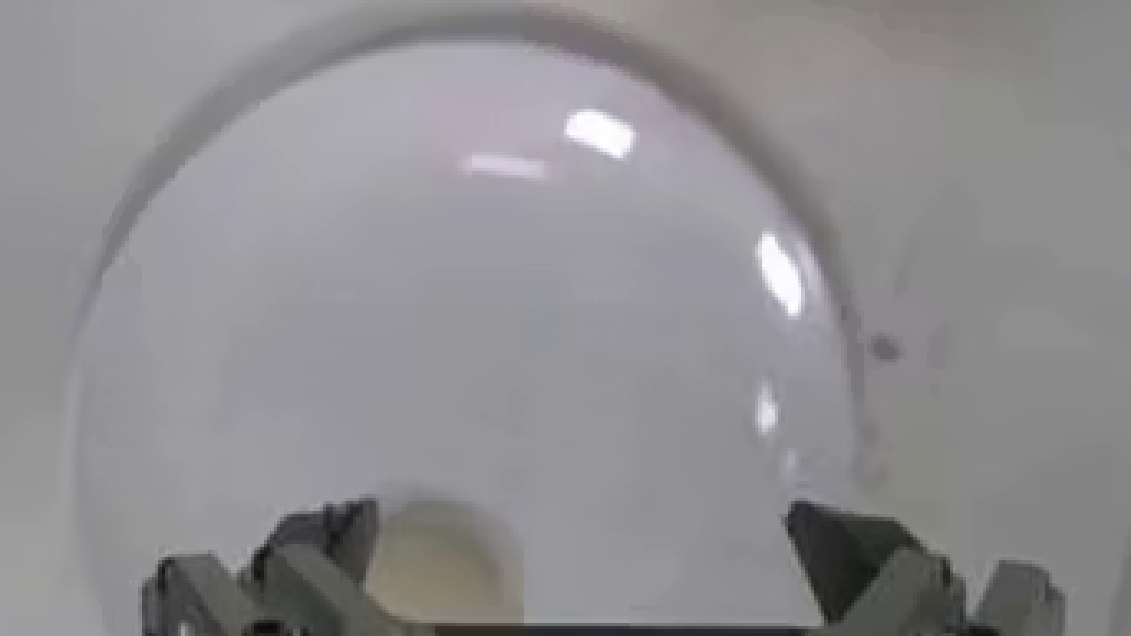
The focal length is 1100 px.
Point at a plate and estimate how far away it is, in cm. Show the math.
Location: (459, 321)
Opposite edges: (84, 335), (842, 320)
Span in pixels = √((842 - 84)² + (335 - 320)²) = 758 px
True span ≈ 30.5 cm
Distance from the camera = focal length · true span / span in pixels = 1100 · 30.5 / 758 = 44.3 cm
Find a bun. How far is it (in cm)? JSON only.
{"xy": [427, 551], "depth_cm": 44.2}
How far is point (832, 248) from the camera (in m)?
0.48
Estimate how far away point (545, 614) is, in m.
0.45
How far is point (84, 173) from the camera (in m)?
0.42
